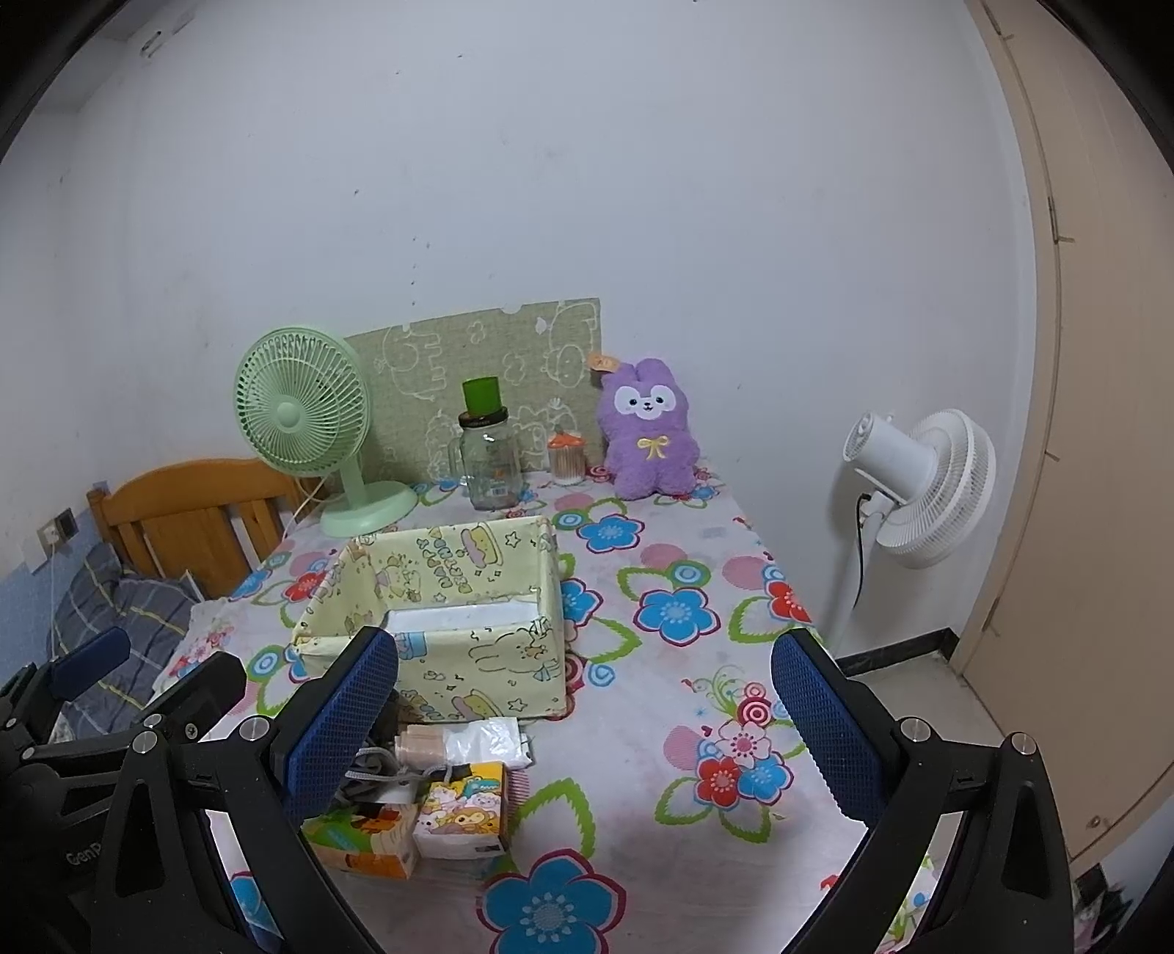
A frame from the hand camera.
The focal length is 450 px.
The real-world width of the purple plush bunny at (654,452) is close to 12.2 centimeters.
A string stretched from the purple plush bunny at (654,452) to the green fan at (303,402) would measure 47.7 centimeters.
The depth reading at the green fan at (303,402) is 48.6 centimeters.
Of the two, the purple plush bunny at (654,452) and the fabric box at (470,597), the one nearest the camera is the fabric box.
